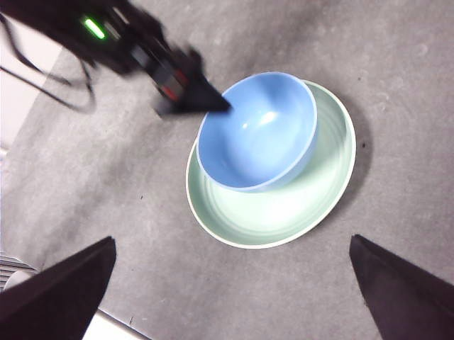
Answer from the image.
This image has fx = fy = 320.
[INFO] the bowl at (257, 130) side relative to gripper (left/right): right
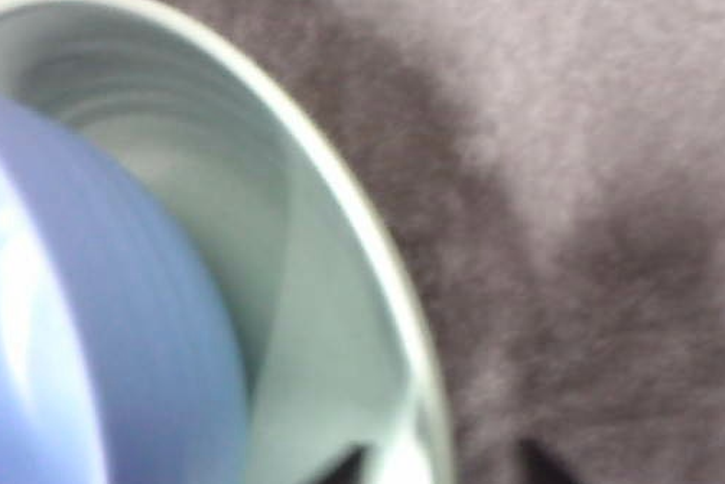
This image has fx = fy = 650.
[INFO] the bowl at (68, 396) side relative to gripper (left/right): left
